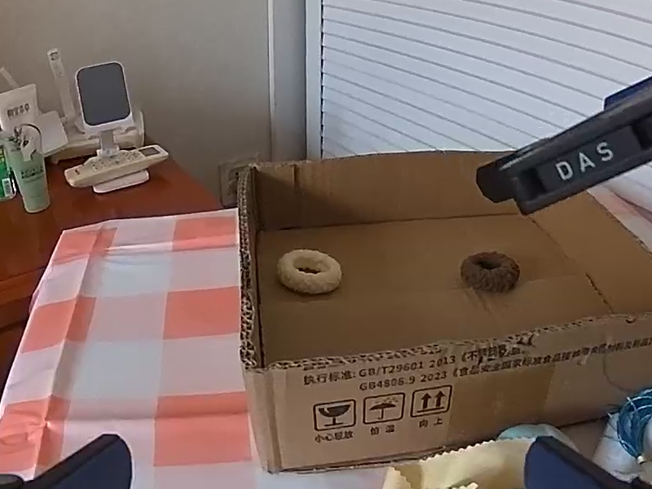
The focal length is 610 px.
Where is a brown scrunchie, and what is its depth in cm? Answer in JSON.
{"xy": [490, 271], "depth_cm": 41.2}
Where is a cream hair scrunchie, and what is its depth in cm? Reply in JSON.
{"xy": [308, 270], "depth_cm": 44.3}
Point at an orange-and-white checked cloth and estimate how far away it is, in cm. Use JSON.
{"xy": [139, 337], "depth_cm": 40.7}
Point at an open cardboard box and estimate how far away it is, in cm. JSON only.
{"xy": [498, 402], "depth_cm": 30.5}
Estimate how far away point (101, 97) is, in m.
0.710
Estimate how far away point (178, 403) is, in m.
0.358
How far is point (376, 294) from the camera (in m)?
0.418
